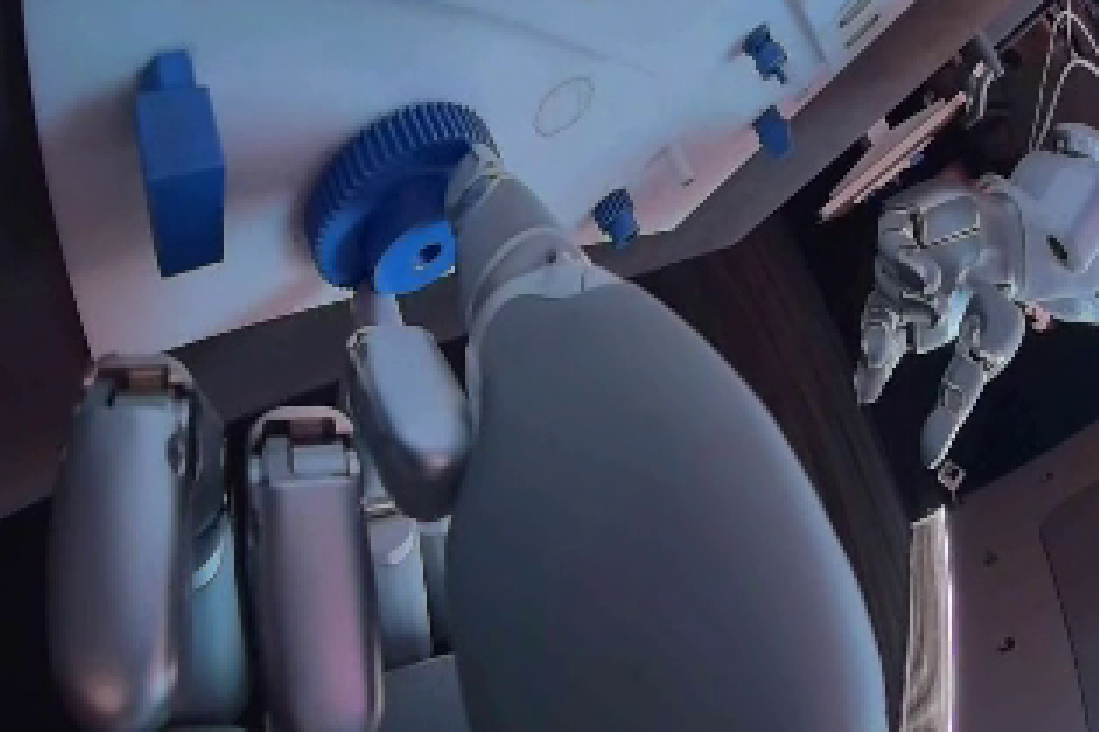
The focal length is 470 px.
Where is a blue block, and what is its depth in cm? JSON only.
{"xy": [180, 162], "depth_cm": 5.7}
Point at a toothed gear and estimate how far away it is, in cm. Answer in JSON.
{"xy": [397, 197], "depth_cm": 11.9}
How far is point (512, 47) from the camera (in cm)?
11.1
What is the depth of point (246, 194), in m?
0.10
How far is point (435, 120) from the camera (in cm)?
11.1
